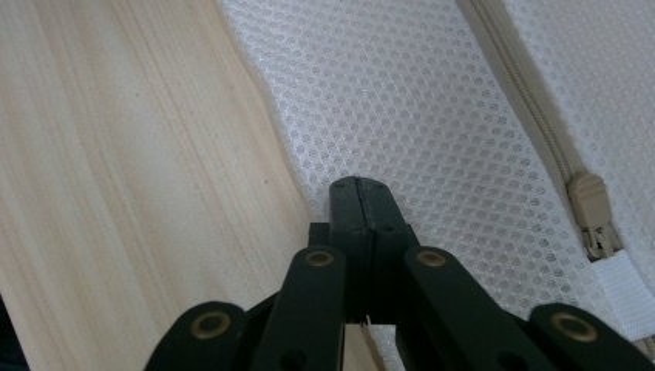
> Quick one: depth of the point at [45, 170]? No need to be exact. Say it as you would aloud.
Twelve centimetres.
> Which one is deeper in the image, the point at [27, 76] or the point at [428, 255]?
The point at [27, 76].
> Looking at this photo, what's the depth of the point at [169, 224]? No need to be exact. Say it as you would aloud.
Eleven centimetres.
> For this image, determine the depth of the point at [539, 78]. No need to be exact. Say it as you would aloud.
Eleven centimetres.
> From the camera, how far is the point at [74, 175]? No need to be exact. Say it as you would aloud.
Twelve centimetres.
